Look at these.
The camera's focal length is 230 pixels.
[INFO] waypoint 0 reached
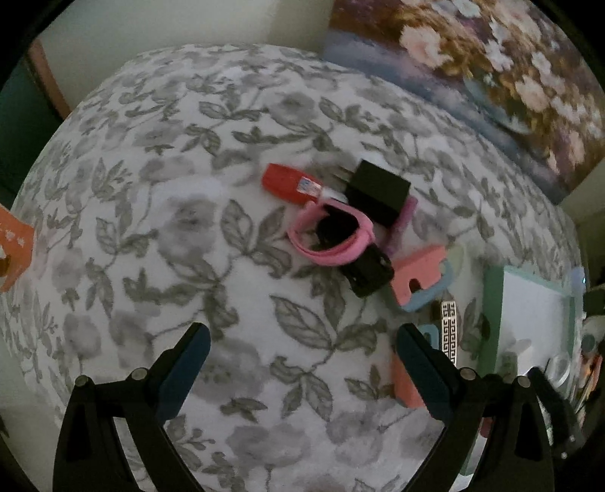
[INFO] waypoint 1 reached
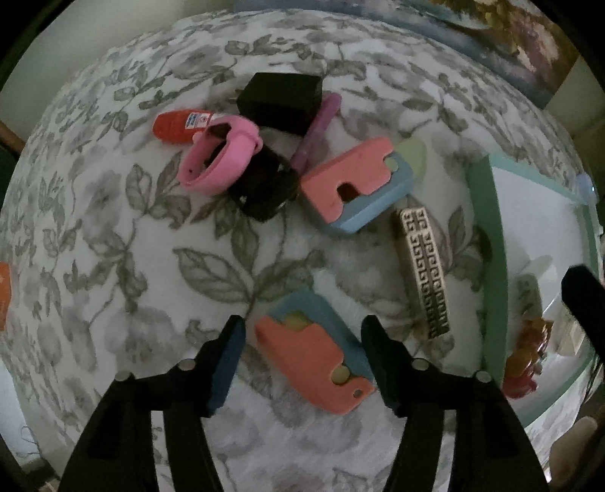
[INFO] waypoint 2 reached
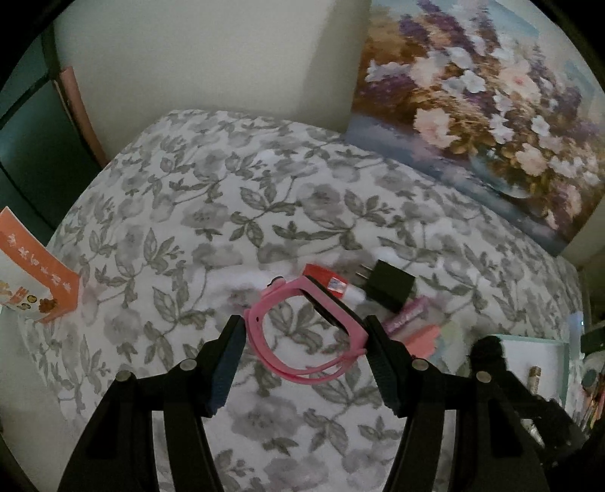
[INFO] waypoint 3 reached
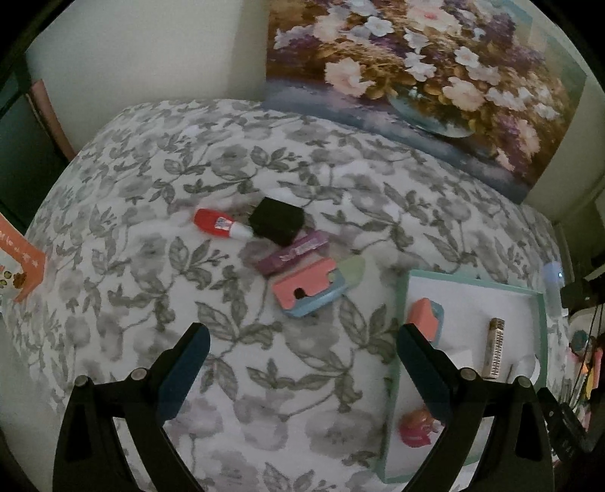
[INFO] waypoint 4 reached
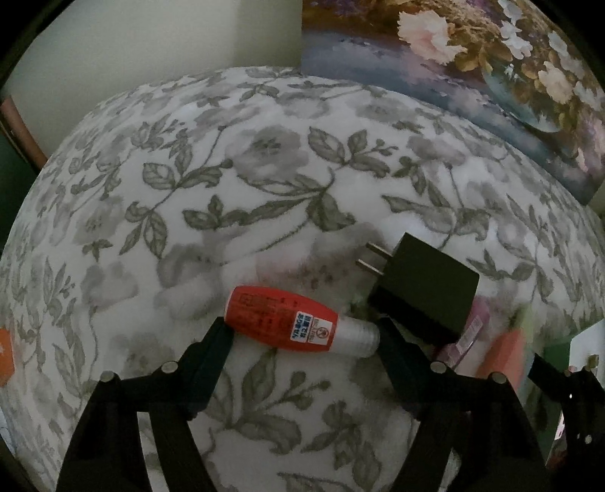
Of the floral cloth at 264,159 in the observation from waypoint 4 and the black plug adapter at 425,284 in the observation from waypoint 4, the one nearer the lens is the black plug adapter.
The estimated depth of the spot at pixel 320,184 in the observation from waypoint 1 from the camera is 0.120 metres.
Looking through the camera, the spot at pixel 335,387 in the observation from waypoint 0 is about 0.160 metres away.
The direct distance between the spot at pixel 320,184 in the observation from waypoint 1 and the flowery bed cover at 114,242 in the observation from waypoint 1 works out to 0.155 metres.
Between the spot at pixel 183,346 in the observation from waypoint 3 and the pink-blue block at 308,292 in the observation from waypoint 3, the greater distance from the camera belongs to the pink-blue block at 308,292 in the observation from waypoint 3.
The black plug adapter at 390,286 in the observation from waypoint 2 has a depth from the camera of 0.240 metres.
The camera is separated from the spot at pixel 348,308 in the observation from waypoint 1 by 0.130 metres.
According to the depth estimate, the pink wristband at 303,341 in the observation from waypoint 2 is 0.236 metres from the camera.
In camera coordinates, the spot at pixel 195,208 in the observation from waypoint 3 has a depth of 0.271 metres.
